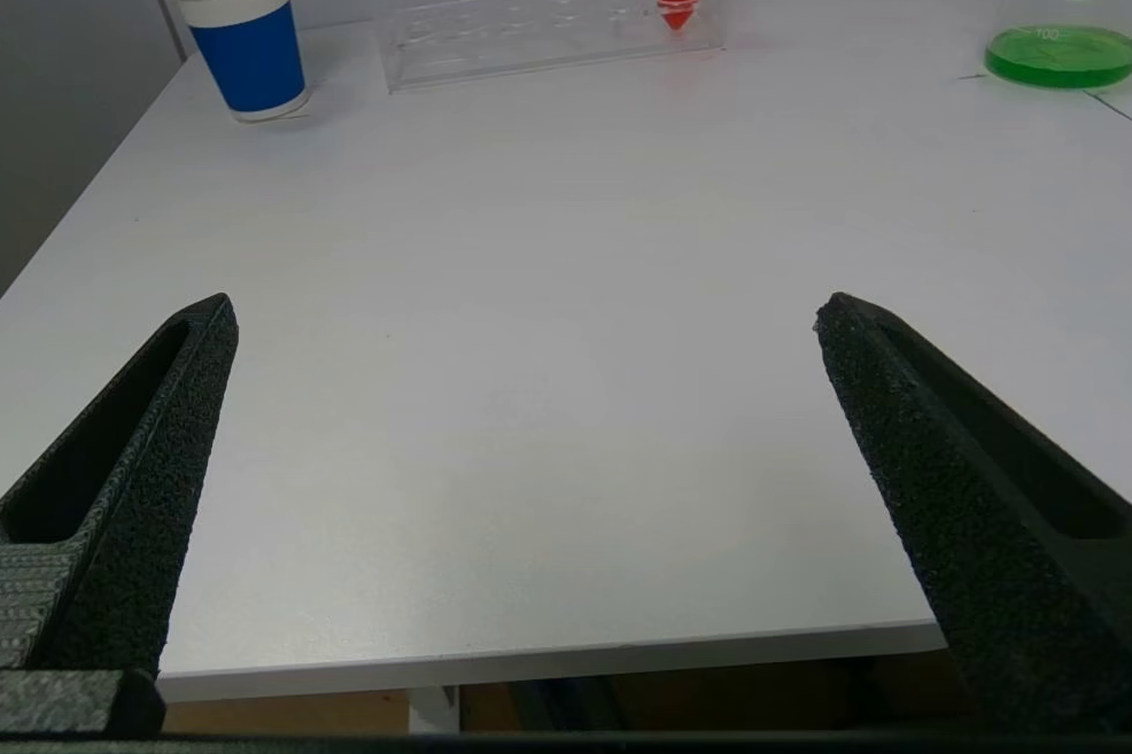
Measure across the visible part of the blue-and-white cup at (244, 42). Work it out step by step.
Physical size ≈ 6.5 cm
Edges: (204, 58), (293, 23)
Apparent size = √((293 - 204)² + (58 - 23)²) = 96 px
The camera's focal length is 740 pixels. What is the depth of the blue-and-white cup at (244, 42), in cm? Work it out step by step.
Depth = focal length · physical size / apparent size = 740 · 6.5 / 96 = 50.1 cm
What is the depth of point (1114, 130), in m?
0.370
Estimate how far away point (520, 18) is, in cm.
54.5
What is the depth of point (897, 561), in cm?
21.9
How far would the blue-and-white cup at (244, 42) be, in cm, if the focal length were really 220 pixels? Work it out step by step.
Depth = focal length · physical size / apparent size = 220 · 6.5 / 96 = 14.9 cm
